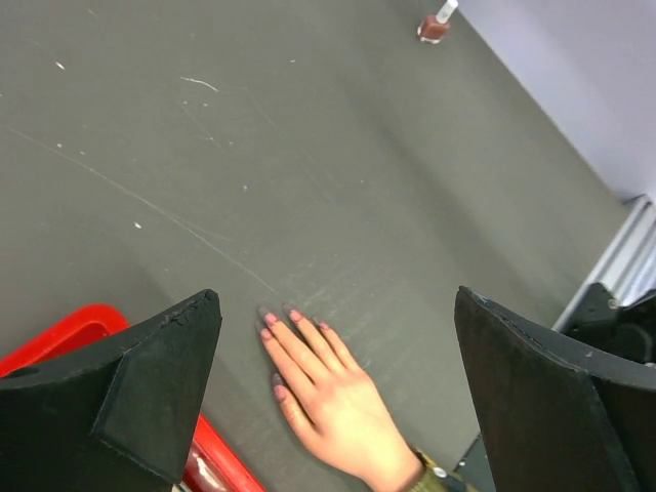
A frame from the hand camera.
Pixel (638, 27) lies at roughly 52.5 centimeters from the camera.
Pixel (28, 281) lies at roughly 34.3 centimeters from the camera.
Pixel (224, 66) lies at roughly 46.7 centimeters from the camera.
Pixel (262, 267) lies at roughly 41.5 centimeters from the camera.
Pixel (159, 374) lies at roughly 10.0 centimeters from the camera.
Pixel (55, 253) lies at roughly 35.6 centimeters from the camera.
